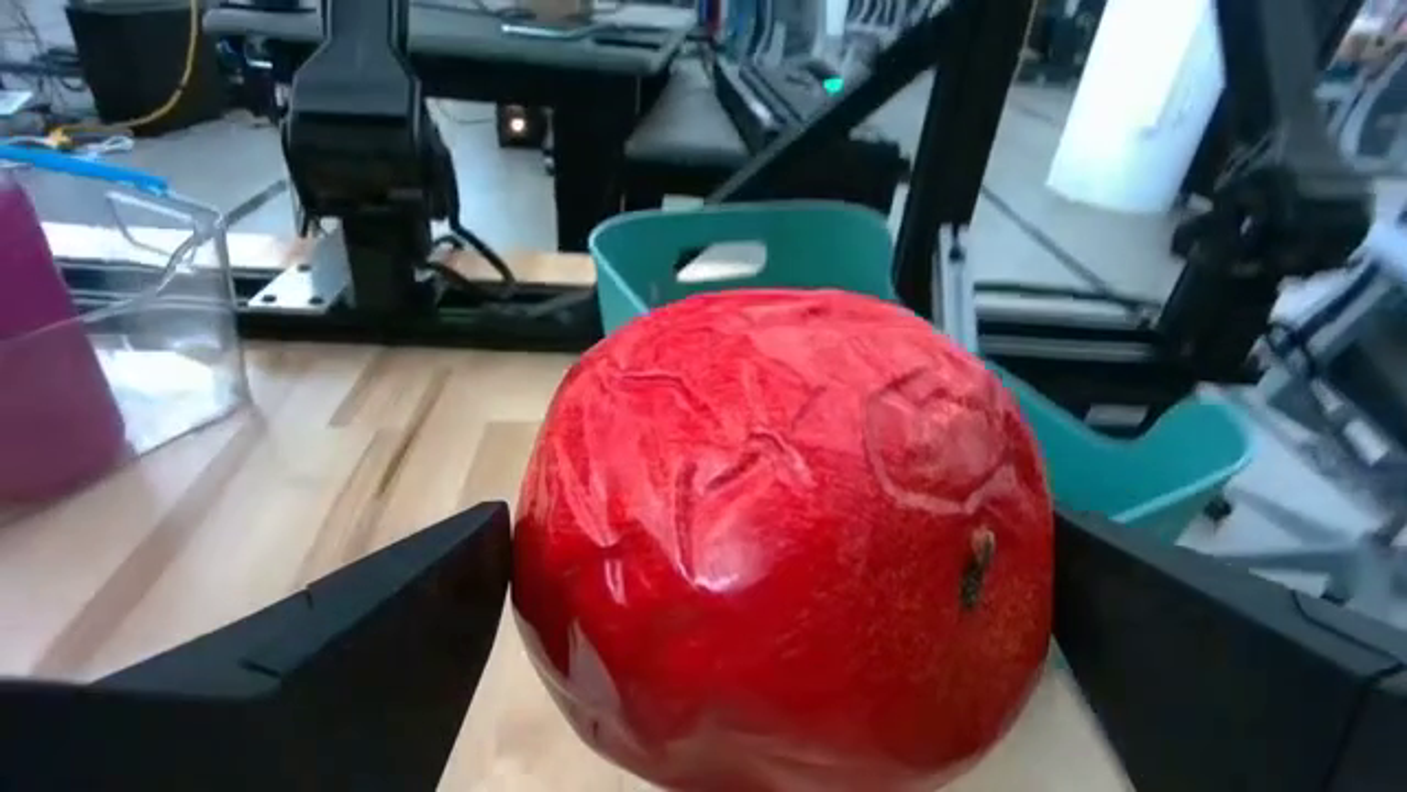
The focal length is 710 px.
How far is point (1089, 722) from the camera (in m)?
0.28
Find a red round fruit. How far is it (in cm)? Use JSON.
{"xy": [794, 529], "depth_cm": 7.7}
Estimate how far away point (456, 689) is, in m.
0.09
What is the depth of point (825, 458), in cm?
8.0
